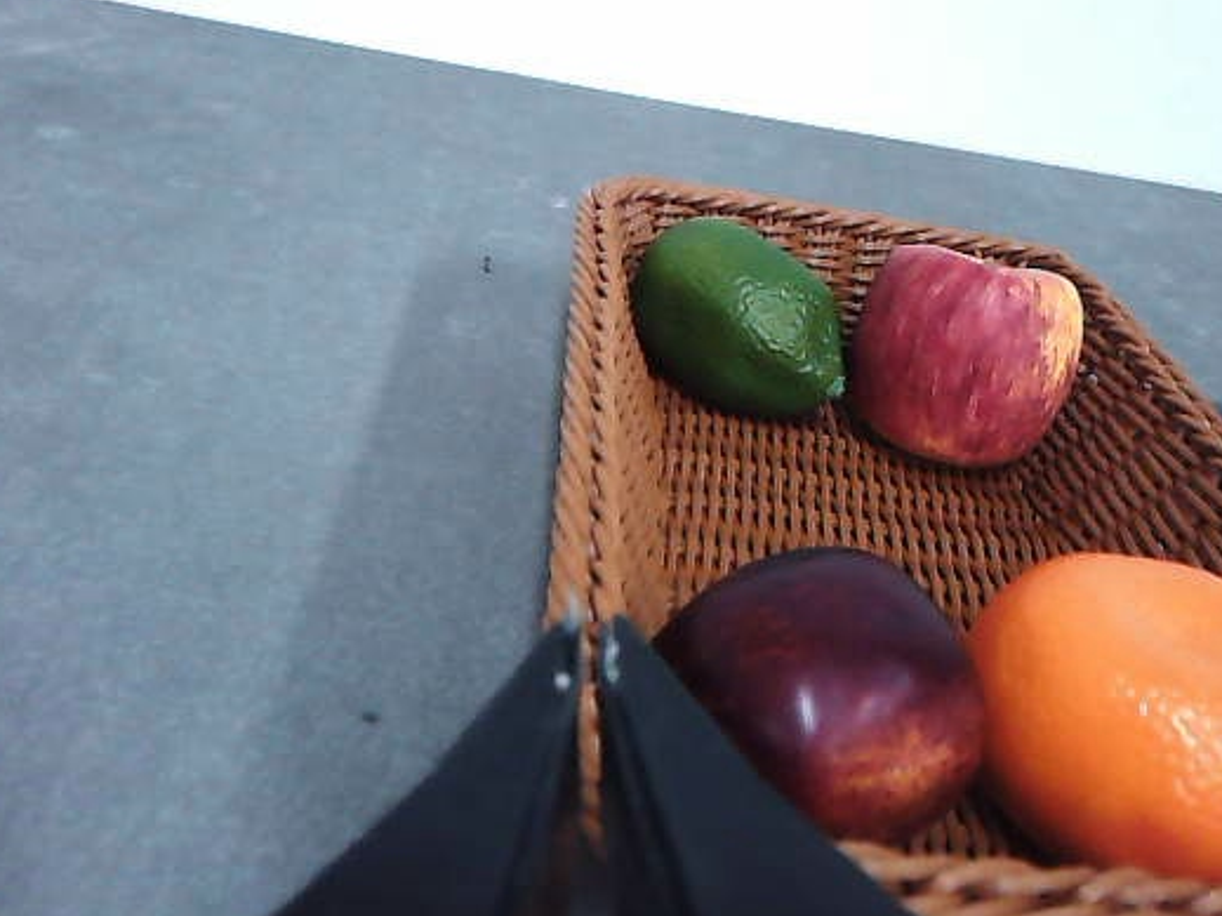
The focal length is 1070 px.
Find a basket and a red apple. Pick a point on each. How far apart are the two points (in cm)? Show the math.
Basket: pixel (676, 490), depth ≈ 33.3 cm
Red apple: pixel (964, 342), depth ≈ 33.1 cm
Difference across the image ≈ 10.0 cm
Depth difference = 33.3 − 33.1 = 0.2 cm
Total distance = √(difference across the image² + depth difference²) = √(10.0² + 0.2²) = 10.0 cm
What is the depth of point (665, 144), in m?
0.641
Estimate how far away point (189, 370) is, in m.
0.362
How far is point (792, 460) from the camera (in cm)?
35.9
